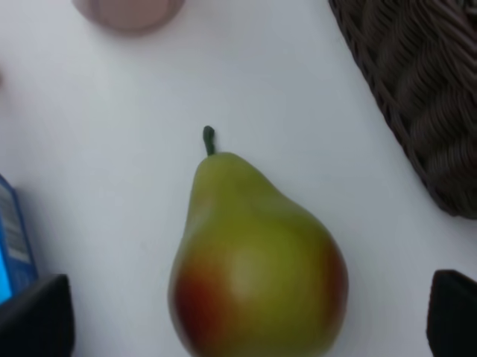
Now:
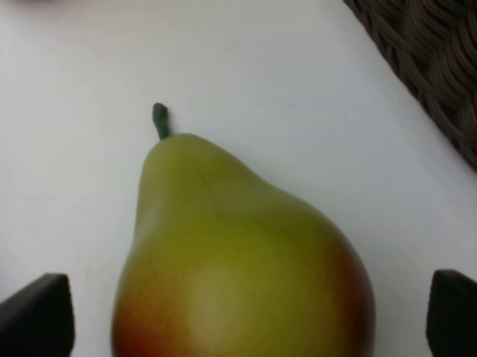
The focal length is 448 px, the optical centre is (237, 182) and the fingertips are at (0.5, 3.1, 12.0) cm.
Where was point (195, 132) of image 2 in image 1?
[234, 151]
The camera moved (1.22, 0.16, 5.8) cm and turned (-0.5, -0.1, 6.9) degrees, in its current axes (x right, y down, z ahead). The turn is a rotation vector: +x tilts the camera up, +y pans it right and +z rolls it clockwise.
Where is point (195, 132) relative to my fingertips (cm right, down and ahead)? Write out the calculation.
Same point in image 1: (234, 151)
Lens distortion: small
With the camera's turn undone = (234, 151) rotated by (0.5, 0.1, -6.9) degrees = (231, 148)
Parallax in x = 231 − 195 = 36 px
Pixels from centre = 231 − 237 = -6 px
Depth = (focal length × move right − pixels from centre × move ahead) ÷ parallax = (448 × 1.22 − (-6) × 5.8) ÷ 36 = (546.56 − (-34.8)) ÷ 36 = 581.36 ÷ 36 = 16.1 cm
Right of the camera = (x − centre x) × depth ÷ focal length = (195 − 237) × 16.1 ÷ 448 = -1.5 cm
Down from the camera = (y − centre y) × depth ÷ focal length = (132 − 182) × 16.1 ÷ 448 = -1.8 cm
From the fingertips = (right, down, depth) − fingertips = (-1.5, -1.8, 16.1) − (0.5, 3.1, 12.0) = (-2.0, -4.9, 4.1) cm
Is that point where the fingertips would close? no
